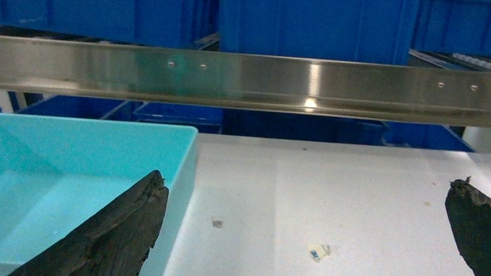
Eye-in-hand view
Q: Point to a small paper scrap, then give the depth in centimeters.
A: (318, 252), 44cm
